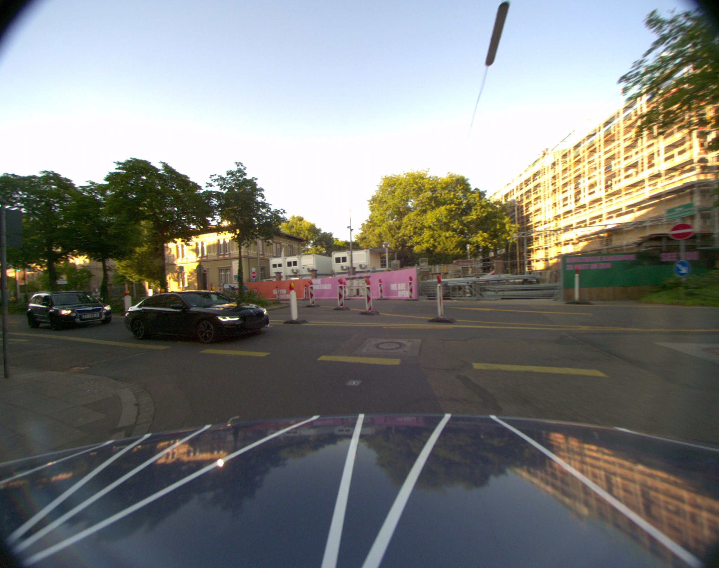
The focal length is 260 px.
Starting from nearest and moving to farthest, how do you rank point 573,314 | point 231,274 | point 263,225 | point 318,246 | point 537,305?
point 573,314
point 537,305
point 263,225
point 231,274
point 318,246

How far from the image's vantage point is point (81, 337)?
9696mm

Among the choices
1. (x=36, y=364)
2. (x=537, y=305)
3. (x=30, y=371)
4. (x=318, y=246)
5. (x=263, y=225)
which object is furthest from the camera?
(x=318, y=246)

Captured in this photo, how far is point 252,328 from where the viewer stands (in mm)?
7266

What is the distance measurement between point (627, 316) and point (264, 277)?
1567 inches

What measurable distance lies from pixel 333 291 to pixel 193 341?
1535 cm

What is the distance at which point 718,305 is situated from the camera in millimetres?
8083

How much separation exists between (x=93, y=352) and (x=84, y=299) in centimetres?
855

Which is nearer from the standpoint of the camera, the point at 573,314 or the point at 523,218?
the point at 573,314

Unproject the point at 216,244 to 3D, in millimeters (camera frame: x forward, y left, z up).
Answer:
(38021, 21057, 5905)

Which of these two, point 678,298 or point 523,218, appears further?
point 523,218

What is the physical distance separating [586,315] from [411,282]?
8.95 meters

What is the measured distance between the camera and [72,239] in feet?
58.2

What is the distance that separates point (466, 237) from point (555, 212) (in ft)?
43.6

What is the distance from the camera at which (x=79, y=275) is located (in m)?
48.4

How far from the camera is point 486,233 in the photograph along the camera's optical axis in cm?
4578

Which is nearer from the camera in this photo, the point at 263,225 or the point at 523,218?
the point at 263,225

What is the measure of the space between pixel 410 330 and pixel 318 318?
5.09m

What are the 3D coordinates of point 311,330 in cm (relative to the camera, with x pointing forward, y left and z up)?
(865, 163, -156)

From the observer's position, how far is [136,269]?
40273 millimetres

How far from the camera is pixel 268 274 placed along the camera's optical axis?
40.8m

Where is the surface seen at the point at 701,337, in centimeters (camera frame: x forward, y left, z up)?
(534, -727, -114)

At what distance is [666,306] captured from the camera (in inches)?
360
